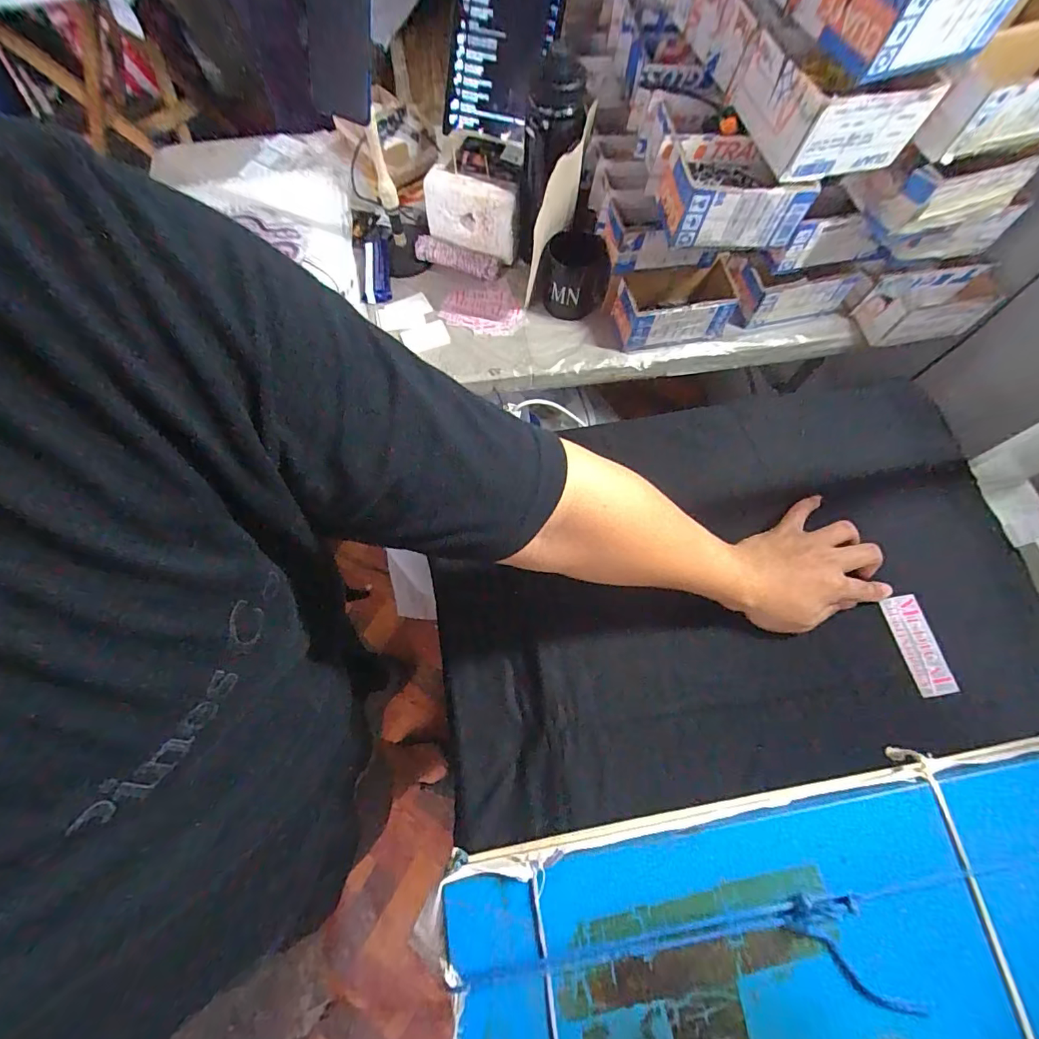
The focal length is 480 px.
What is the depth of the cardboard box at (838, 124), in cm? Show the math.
Edge pixels: (739, 70), (924, 122)
True size ≈ 21.3 cm
Size in pixels = √((924 − 739)² + (122 − 70)²) = 192 px
Depth = focal length × true size ÷ size in pixels = 480 × 21.3 ÷ 192 = 53.2 cm
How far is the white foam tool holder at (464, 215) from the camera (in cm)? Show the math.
Edge pixels: (423, 192), (513, 226)
True size ≈ 15.0 cm
Size in pixels = √((513 − 423)² + (226 − 192)²) = 96 px
Depth = focal length × true size ÷ size in pixels = 480 × 15.0 ÷ 96 = 75.0 cm
